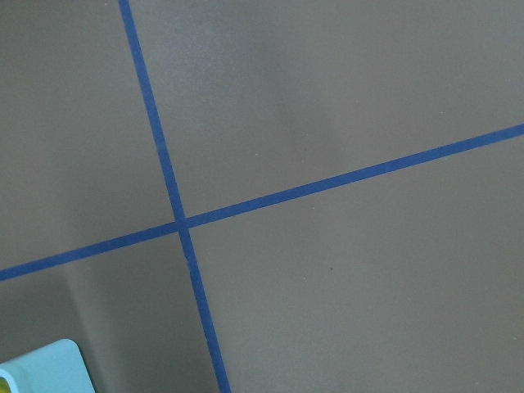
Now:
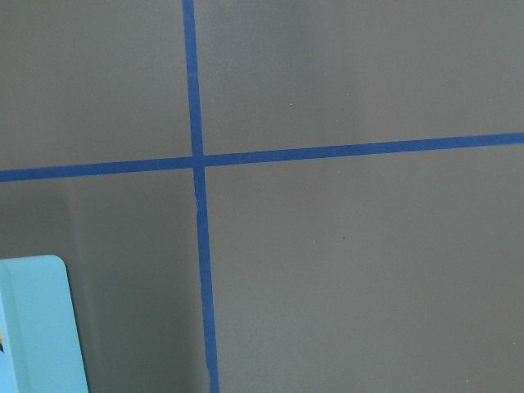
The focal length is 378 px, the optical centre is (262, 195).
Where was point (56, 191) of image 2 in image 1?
[56, 279]
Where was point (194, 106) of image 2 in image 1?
[168, 175]
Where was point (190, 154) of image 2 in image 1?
[173, 219]
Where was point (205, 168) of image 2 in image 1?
[189, 229]
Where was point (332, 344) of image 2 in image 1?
[341, 372]
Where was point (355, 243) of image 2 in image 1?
[343, 272]
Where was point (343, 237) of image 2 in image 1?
[331, 269]
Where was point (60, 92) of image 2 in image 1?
[44, 186]
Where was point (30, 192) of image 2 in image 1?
[33, 284]
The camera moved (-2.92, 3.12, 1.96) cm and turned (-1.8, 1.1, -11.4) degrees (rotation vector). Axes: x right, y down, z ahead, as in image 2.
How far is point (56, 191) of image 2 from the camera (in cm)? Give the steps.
Same point in image 1: (56, 279)
Lens distortion: small
Without the rotation = (56, 279) rotated by (1.8, -1.1, 11.4) degrees = (36, 224)
Shift in y = 224 - 191 = 33 px
Pixels from centre = 224 - 195 = 29 px
Depth = (focal length * move down - pixels from centre * move ahead) / shift = (378 * 3.12 - 29 * 1.96) / 33 = (1179.36 - 56.84) / 33 = 1122.52 / 33 = 34.0 cm
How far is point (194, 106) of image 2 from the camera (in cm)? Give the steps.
Same point in image 1: (168, 175)
Lens distortion: small
Without the rotation = (168, 175) rotated by (1.8, -1.1, 11.4) degrees = (167, 144)
Shift in y = 144 - 106 = 38 px
Pixels from centre = 144 - 195 = -51 px
Depth = (focal length * move down - pixels from centre * move ahead) / shift = (378 * 3.12 - (-51) * 1.96) / 38 = (1179.36 - (-99.96)) / 38 = 1279.32 / 38 = 33.7 cm
